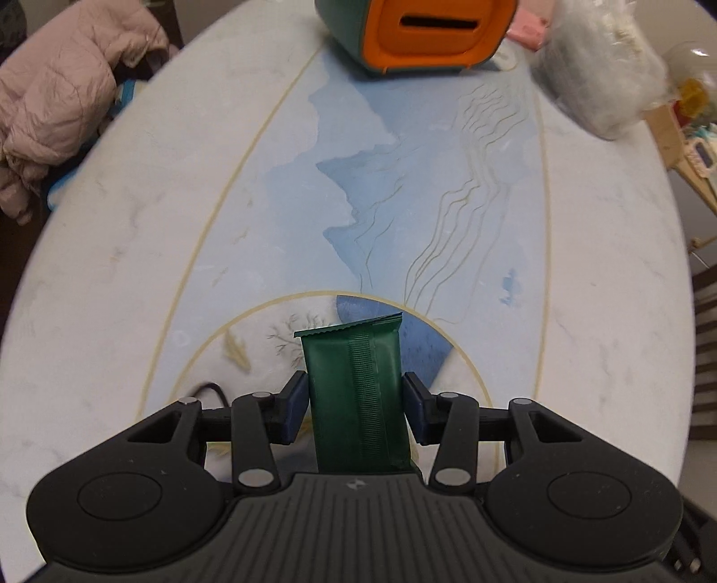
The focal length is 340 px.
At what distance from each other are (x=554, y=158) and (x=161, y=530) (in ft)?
1.428

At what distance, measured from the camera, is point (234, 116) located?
0.276 metres

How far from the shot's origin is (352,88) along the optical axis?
304 mm

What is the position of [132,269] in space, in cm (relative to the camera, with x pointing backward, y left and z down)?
(-22.4, 17.7, -2.3)

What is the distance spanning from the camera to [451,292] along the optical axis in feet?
0.826

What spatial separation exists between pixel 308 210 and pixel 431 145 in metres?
0.138

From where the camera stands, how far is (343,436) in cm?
14.7

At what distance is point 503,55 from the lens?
376 mm

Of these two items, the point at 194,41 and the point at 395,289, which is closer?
the point at 395,289

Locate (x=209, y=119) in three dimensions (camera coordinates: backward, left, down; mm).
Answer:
(-273, 142, -176)

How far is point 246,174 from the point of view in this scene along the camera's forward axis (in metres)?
0.259

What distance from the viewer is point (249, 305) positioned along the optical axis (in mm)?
230

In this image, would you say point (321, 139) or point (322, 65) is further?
point (322, 65)

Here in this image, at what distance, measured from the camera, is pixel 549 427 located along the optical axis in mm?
76

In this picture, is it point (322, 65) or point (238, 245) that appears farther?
point (322, 65)

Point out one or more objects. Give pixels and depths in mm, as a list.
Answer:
- table [135, 251]: 228 mm
- dark green snack packet [359, 395]: 144 mm

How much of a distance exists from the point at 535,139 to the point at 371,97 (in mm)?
198

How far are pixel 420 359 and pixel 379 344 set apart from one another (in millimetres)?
98
